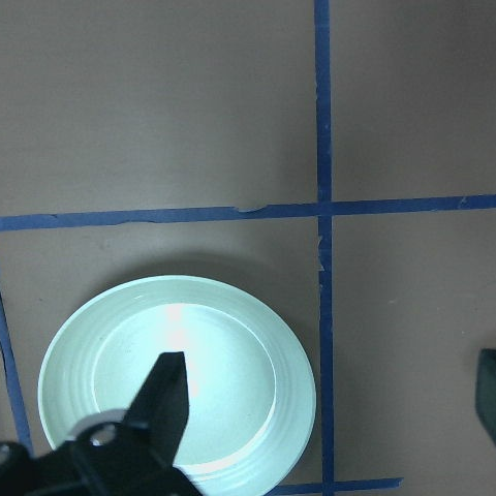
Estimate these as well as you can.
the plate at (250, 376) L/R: Left.
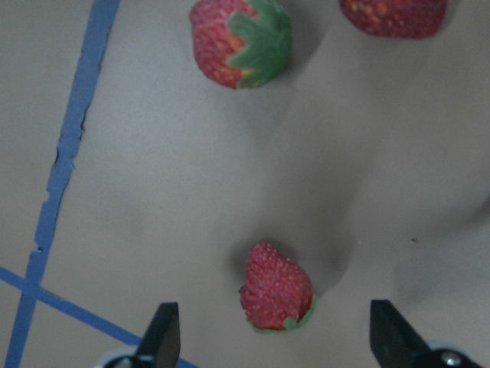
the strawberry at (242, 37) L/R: Left.
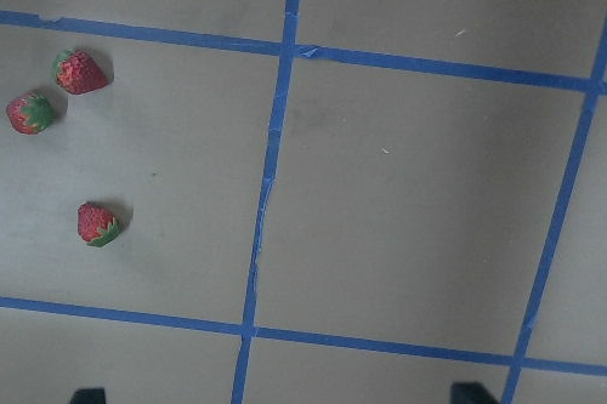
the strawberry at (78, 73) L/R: Left.
